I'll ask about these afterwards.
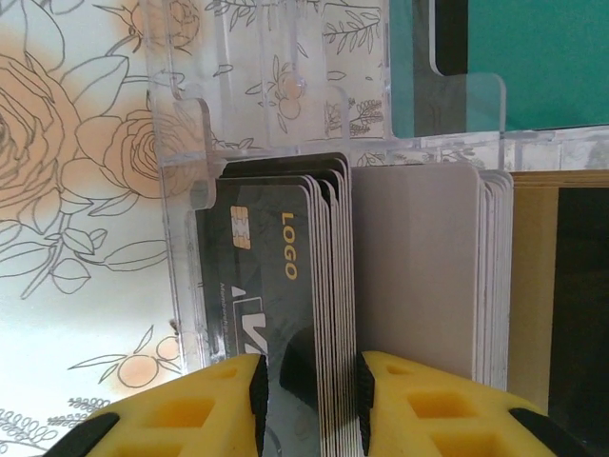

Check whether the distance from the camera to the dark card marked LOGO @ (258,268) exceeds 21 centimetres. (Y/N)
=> N
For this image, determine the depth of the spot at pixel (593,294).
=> The depth is 7.4 centimetres.
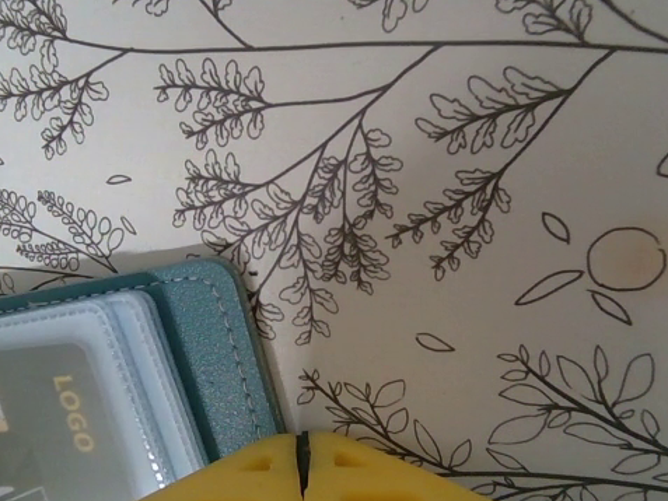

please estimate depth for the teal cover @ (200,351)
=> 9.0 centimetres.
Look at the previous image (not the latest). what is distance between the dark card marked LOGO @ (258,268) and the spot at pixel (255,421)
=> About 3.3 centimetres.
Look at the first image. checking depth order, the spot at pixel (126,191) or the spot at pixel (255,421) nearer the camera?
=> Going with the spot at pixel (255,421).
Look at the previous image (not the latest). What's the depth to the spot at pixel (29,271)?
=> It's 9.8 centimetres away.
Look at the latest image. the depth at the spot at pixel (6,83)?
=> The camera is 9.3 centimetres from the spot at pixel (6,83).
